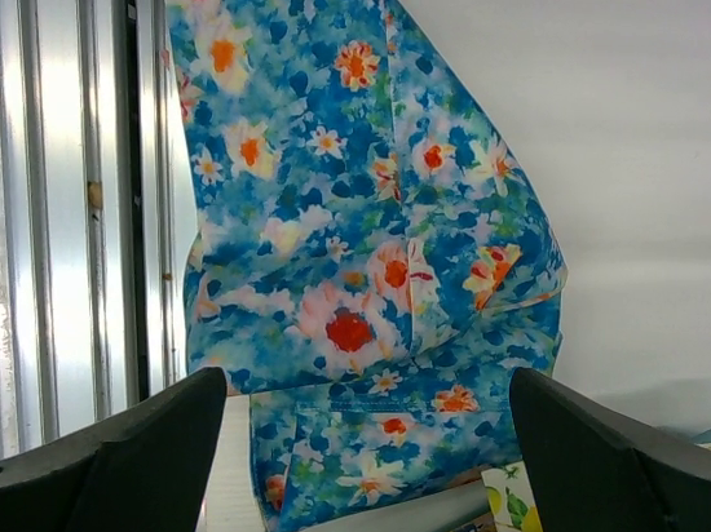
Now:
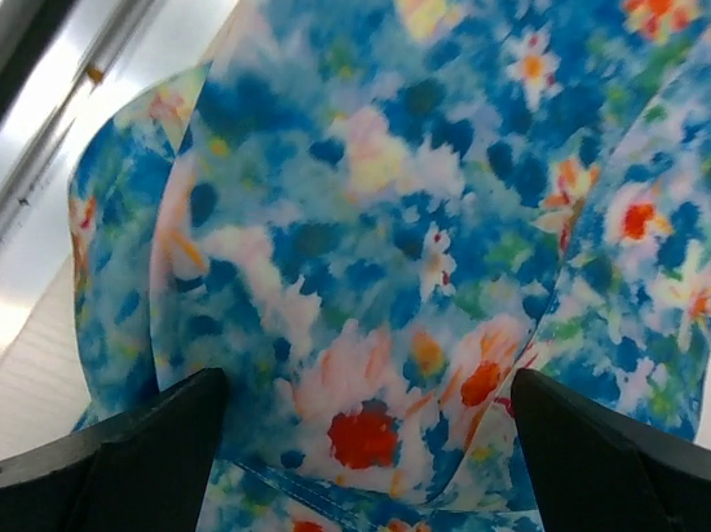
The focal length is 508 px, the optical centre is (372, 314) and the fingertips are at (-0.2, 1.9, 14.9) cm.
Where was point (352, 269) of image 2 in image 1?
[296, 274]
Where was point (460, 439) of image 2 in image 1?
[405, 306]
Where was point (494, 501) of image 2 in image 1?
[443, 329]
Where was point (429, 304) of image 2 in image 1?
[342, 261]
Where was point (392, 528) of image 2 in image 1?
[439, 398]
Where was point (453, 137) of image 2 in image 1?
[311, 200]
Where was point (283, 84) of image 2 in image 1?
[233, 238]
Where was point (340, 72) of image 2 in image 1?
[250, 216]
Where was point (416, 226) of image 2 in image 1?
[319, 245]
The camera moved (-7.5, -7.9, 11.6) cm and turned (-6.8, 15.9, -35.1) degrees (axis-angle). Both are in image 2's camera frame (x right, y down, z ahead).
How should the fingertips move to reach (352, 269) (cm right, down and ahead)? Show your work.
In image 1: (296, 274)
Lens distortion: small
Without the rotation = (296, 274) rotated by (6.8, -15.9, 35.1) degrees = (209, 126)
Parallax in x = 209 - 352 = -143 px
Pixels from centre = 209 - 372 = -163 px
Depth = (focal length * move right - pixels from centre * move ahead) / parallax = (508 * (-7.5) - (-163) * 11.6) / (-143) = (-3810 - (-1890.8)) / (-143) = -1919.2 / (-143) = 13.4 cm
Right of the camera = (x - centre x) * depth / focal length = (352 - 372) * 13.4 / 508 = -0.5 cm
Down from the camera = (y - centre y) * depth / focal length = (269 - 314) * 13.4 / 508 = -1.2 cm
From the fingertips = (right, down, depth) - fingertips = (-0.5, -1.2, 13.4) - (-0.2, 1.9, 14.9) = (-0.3, -3.1, -1.5) cm
Between the fingers? no
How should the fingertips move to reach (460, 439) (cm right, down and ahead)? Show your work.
In image 1: (405, 306)
Lens distortion: small
Without the rotation = (405, 306) rotated by (6.8, -15.9, 35.1) degrees = (288, 226)
Parallax in y = 226 - 439 = -213 px
Pixels from centre = 226 - 314 = -88 px
Depth = (focal length * move down - pixels from centre * move ahead) / parallax = (508 * (-7.9) - (-88) * 11.6) / (-213) = (-4013.2 - (-1020.8)) / (-213) = -2992.4 / (-213) = 14.0 cm
Right of the camera = (x - centre x) * depth / focal length = (460 - 372) * 14.0 / 508 = 2.4 cm
Down from the camera = (y - centre y) * depth / focal length = (439 - 314) * 14.0 / 508 = 3.4 cm
From the fingertips = (right, down, depth) - fingertips = (2.4, 3.4, 14.0) - (-0.2, 1.9, 14.9) = (2.6, 1.5, -0.9) cm
Between the fingers? maybe
